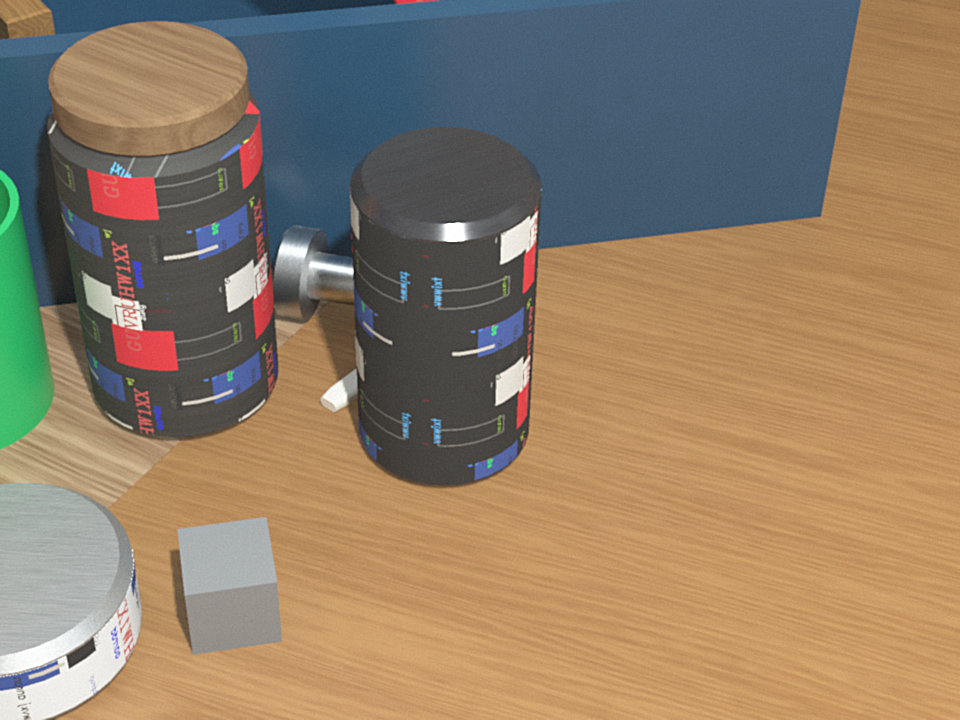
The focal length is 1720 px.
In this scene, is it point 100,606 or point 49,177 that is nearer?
point 100,606

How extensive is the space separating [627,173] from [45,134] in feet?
0.80

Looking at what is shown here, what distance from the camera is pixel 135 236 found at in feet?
1.94

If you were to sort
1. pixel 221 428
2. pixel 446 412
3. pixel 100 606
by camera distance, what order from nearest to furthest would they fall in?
pixel 100 606 < pixel 446 412 < pixel 221 428

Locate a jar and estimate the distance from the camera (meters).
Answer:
(166, 225), 0.589 meters

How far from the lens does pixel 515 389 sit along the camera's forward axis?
0.62 metres

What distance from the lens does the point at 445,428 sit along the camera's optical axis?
0.62m

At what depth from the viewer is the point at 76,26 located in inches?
34.93

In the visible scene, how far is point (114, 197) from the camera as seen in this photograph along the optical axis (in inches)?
22.90

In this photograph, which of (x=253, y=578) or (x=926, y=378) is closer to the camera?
(x=253, y=578)

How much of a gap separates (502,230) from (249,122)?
0.329 ft

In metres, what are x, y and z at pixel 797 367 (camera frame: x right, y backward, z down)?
(0.130, -0.701, 0.003)

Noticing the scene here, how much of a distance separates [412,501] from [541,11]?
0.20 metres

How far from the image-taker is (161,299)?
609 mm

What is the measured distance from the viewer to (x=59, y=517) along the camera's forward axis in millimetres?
581

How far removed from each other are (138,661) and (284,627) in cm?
5.0

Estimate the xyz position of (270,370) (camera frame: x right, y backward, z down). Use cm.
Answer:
(-8.1, -66.7, 0.4)

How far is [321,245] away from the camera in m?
0.71
